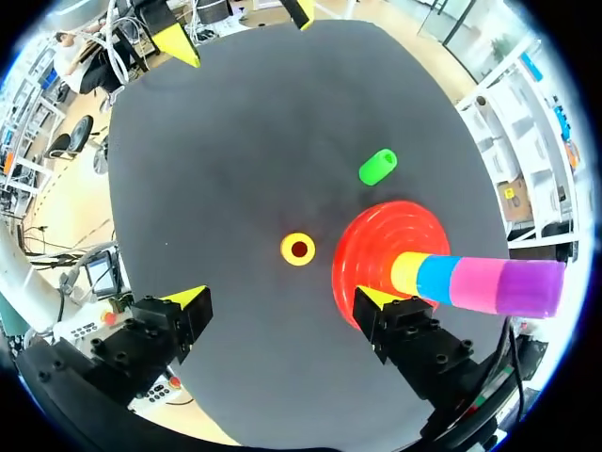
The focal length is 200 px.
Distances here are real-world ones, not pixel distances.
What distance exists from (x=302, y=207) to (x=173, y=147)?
7.80 inches

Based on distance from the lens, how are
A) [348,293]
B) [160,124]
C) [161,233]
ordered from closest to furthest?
[348,293], [161,233], [160,124]

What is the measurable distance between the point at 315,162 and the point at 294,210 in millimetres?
65

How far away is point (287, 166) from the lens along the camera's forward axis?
0.757 ft

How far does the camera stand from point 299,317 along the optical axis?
0.21 metres

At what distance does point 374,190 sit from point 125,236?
1.139 ft

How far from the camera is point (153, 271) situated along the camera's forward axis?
0.687ft

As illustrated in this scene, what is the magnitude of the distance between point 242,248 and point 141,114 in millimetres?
301

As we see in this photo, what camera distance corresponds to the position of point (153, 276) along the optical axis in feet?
0.68

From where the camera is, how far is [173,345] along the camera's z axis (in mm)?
59

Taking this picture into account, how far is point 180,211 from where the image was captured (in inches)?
8.69

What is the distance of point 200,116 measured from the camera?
23.9 centimetres

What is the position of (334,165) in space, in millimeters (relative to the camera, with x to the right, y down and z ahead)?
(55, -67, 233)

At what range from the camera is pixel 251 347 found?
20.1cm

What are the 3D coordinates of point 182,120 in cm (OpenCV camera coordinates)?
(-15.8, -14.9, 23.8)

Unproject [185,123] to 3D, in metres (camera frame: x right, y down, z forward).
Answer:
(-0.151, -0.140, 0.238)

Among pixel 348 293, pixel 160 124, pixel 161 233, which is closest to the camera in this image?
pixel 348 293

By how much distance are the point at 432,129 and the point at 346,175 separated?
201 millimetres

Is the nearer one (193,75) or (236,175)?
(236,175)

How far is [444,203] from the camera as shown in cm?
23.0

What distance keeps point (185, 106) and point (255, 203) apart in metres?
0.20

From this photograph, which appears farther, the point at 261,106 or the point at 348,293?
the point at 261,106
